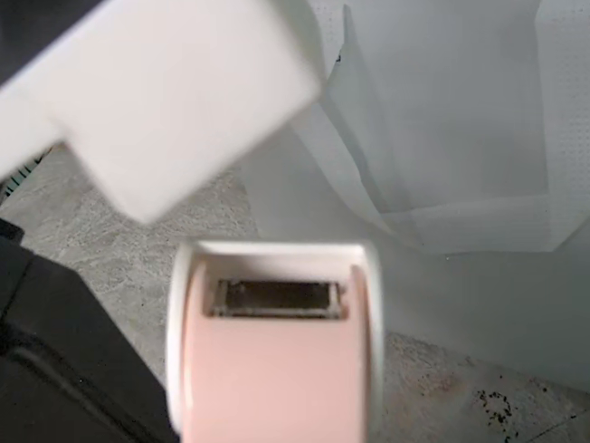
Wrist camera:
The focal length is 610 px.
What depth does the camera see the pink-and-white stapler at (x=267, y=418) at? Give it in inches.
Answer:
3.1 inches
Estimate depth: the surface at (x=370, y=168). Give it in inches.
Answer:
12.0 inches
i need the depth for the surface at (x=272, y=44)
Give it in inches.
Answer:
2.4 inches
